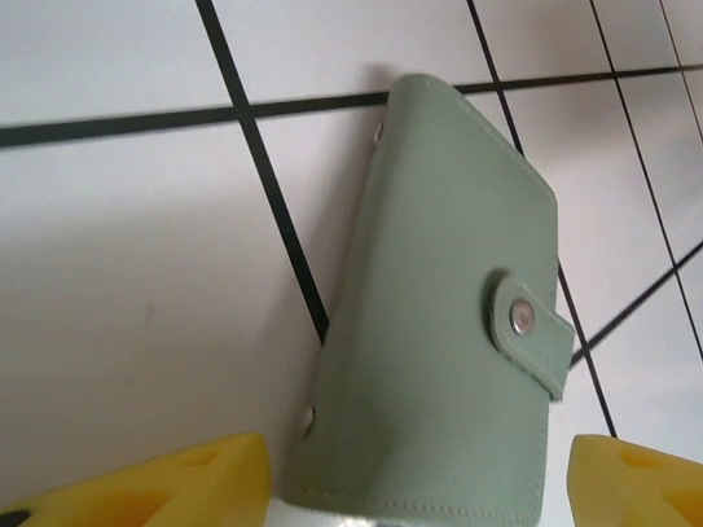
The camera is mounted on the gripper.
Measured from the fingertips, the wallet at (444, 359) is 3.1 cm away.
